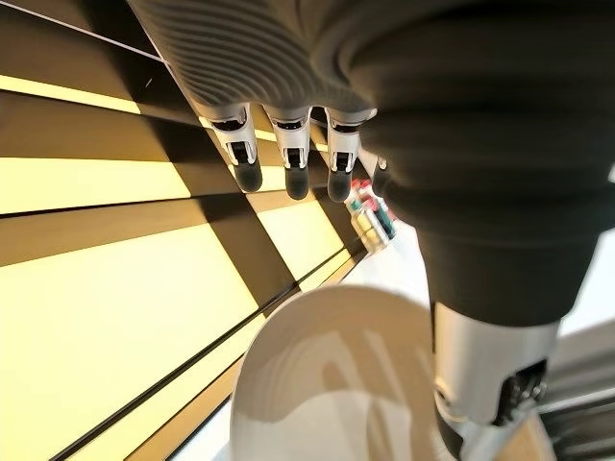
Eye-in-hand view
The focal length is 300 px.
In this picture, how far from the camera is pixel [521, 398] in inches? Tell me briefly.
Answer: Roughly 3.3 inches from the viewpoint.
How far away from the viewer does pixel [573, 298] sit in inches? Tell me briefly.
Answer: 2.5 inches.
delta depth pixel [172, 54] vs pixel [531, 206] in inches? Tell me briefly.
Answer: 1.0 inches farther.
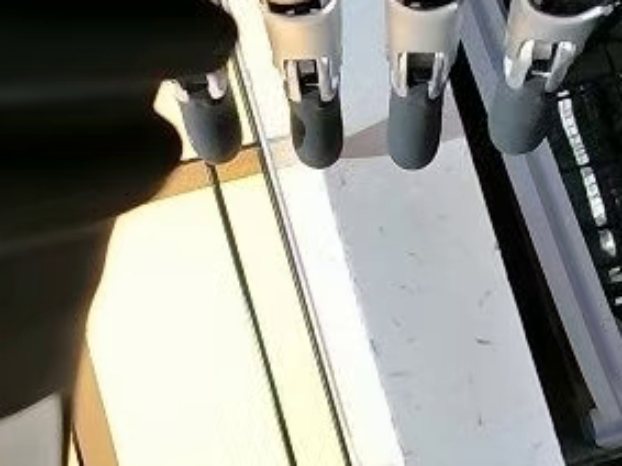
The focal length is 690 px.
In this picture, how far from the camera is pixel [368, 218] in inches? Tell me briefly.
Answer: Roughly 8.5 inches from the viewpoint.
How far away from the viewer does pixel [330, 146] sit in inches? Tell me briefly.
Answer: 7.0 inches.
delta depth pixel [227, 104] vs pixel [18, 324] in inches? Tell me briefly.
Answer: 4.0 inches farther.
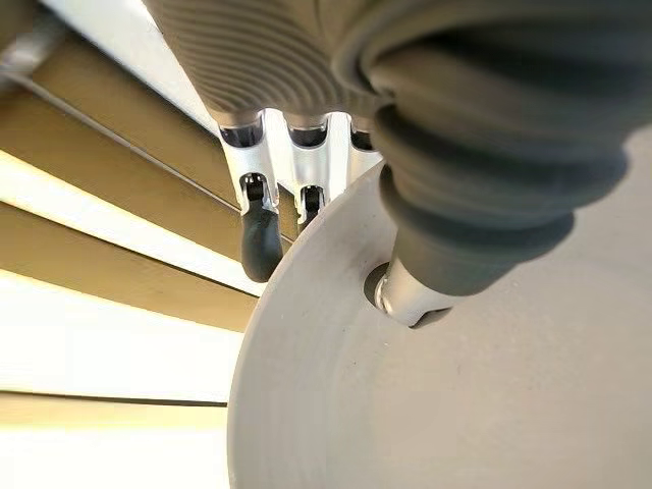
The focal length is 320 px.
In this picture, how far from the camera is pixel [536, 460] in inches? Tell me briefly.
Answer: Roughly 5.3 inches from the viewpoint.
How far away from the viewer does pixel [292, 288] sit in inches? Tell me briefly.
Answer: 4.0 inches.
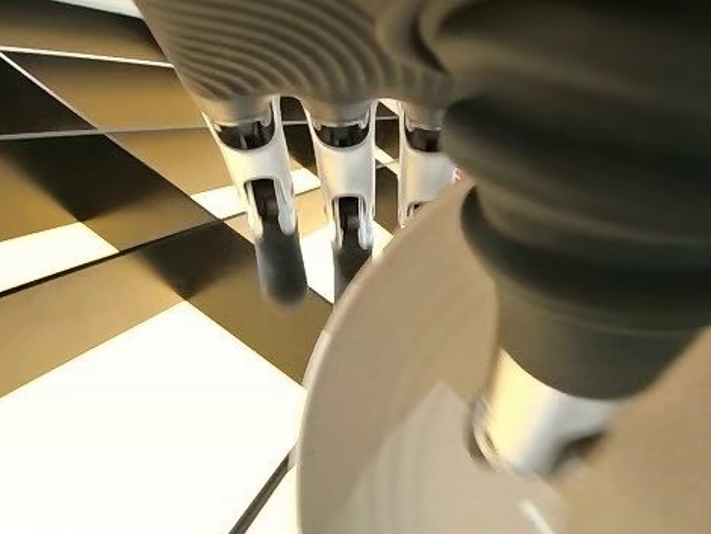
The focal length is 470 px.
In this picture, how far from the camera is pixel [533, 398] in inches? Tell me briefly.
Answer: Roughly 3.3 inches from the viewpoint.
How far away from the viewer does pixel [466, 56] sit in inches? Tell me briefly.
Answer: 2.3 inches.
